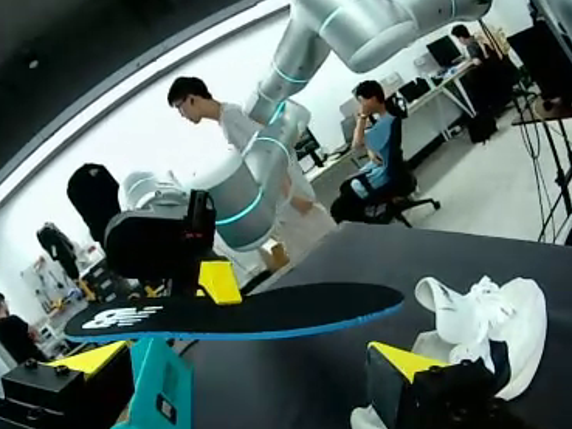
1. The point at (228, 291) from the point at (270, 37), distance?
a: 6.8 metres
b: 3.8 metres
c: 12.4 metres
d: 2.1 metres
b
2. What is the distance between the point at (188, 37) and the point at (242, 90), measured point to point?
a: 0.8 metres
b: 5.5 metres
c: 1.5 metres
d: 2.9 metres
a
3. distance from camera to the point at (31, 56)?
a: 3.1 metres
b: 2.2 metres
b
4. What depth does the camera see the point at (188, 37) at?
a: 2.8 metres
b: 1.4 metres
a
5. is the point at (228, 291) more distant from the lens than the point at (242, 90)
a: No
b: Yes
a
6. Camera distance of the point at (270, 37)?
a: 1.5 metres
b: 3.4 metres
b
